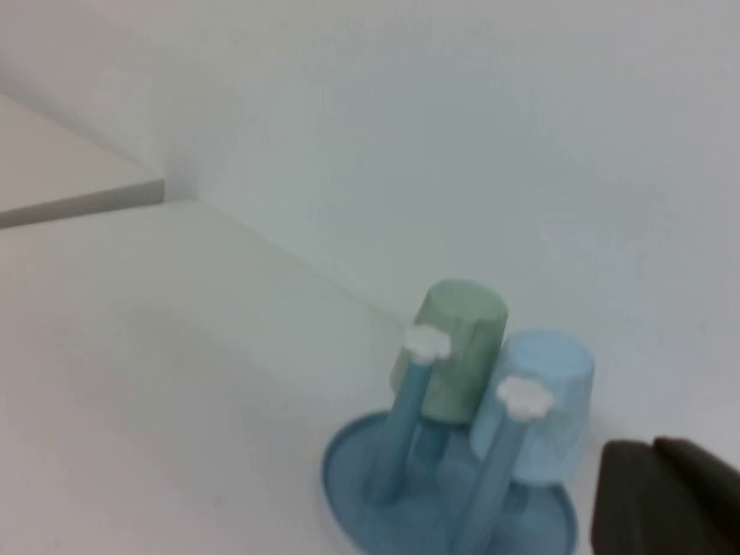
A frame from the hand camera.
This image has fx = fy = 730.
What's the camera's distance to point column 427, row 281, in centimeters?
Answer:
67.4 cm
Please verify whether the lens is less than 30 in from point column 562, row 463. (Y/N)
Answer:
Y
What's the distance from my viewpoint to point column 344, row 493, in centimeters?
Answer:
47.7 cm
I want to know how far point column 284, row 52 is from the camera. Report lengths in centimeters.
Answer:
69.4 cm
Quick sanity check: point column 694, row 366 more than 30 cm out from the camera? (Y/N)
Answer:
Y
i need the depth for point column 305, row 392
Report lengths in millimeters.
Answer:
582 mm
